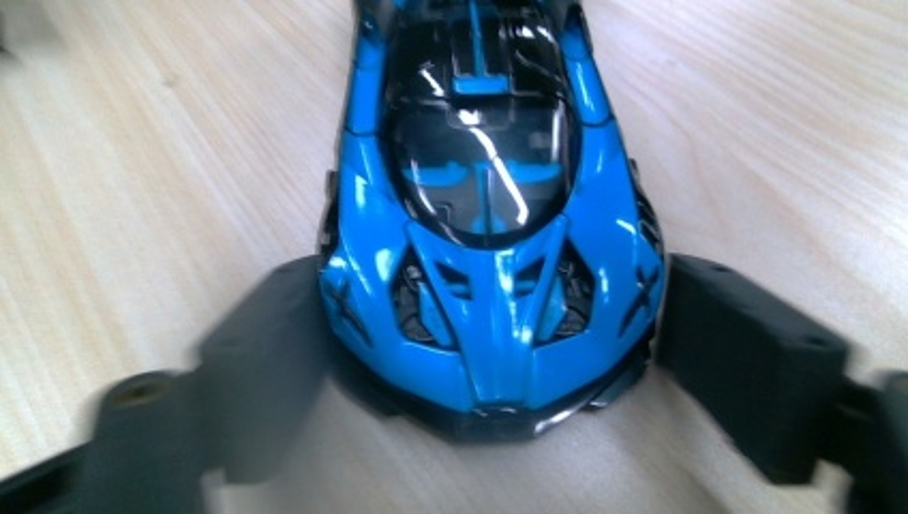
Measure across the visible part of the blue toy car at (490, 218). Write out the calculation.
Actual span ~ 5.9 cm
Endpoints: (324, 218), (654, 218)
Span in the image = 654 - 324 = 330 px
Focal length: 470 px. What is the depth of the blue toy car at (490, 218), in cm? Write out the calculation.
Distance from the camera = focal length * actual span / span in the image = 470 * 5.9 / 330 = 8.4 cm
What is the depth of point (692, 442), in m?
0.09
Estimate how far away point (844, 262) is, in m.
0.11
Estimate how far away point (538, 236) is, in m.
0.08
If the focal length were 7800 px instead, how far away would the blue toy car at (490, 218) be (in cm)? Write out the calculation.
Distance from the camera = focal length * actual span / span in the image = 7800 * 5.9 / 330 = 139.5 cm
